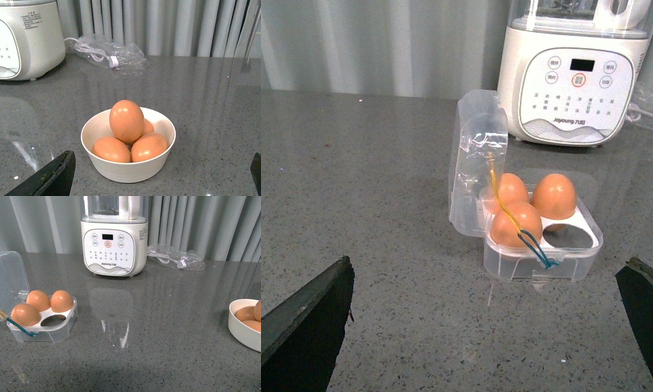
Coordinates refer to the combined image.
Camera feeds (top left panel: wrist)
Order pixel x=119, y=182 and pixel x=22, y=105 by distance to the camera: which is closest? I'd say pixel x=119, y=182.
Which lies at the greater depth: the round white bowl at x=126, y=170 or pixel x=228, y=151? Pixel x=228, y=151 is the farther one.
how far between pixel x=22, y=105 and the round white bowl at x=126, y=170
Round it. Best guess: 30 centimetres.
How far is pixel x=97, y=190 from where the picture was taken? Round it. Approximately 25 centimetres.
How far into the scene is pixel x=199, y=6, counting from the camera? Round it. Estimated at 67 centimetres.
What's the depth of pixel x=125, y=30 in this frame? Round it. Somewhere near 71 centimetres.
